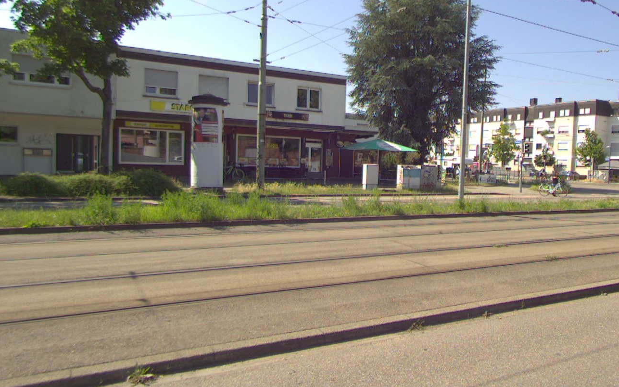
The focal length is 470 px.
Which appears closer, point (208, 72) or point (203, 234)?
point (203, 234)

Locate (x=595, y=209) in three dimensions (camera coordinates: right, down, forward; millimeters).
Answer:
(10263, 574, 16202)

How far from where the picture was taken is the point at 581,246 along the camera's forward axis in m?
8.82

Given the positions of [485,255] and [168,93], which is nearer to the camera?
[485,255]

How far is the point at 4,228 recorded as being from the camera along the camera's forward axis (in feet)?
30.0

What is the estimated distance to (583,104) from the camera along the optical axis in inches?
2922

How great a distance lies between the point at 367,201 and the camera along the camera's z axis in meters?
13.4

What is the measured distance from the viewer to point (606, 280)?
632cm

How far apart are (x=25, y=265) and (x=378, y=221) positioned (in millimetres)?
7532

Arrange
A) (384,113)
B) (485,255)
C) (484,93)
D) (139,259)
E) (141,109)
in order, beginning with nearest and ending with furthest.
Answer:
(139,259), (485,255), (141,109), (484,93), (384,113)

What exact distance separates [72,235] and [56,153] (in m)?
20.5

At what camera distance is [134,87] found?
26220mm

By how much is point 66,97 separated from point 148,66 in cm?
435

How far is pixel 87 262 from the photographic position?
6867 mm

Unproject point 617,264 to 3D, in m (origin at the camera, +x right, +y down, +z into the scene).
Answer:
(4.92, 1.10, 7.22)

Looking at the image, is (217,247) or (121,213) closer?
(217,247)

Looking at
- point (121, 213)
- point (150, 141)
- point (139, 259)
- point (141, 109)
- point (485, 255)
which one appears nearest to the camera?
point (139, 259)

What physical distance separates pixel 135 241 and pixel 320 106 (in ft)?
77.5

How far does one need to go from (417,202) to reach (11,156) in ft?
72.1

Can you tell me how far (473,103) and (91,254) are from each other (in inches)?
1684

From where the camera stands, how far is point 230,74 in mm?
28349

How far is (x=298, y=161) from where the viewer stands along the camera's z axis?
32.9 metres

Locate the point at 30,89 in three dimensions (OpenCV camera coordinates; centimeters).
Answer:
(-1349, -486, 2412)
